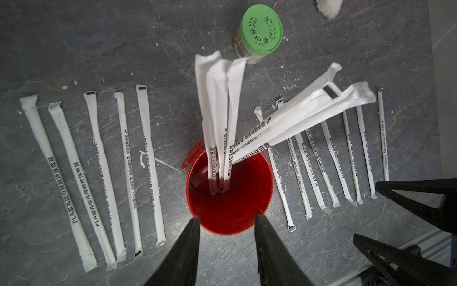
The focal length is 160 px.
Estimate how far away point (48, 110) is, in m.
0.215
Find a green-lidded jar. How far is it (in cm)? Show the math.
Location: (259, 34)
Edge pixels: (239, 27), (279, 43)
Size in the image = √((279 - 239)² + (43 - 27)²) = 43 px
True size ≈ 6.6 cm
Depth = focal length × true size / size in the image = 160 × 6.6 / 43 = 24.6 cm
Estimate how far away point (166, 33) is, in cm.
25.5
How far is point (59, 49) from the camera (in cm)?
21.9
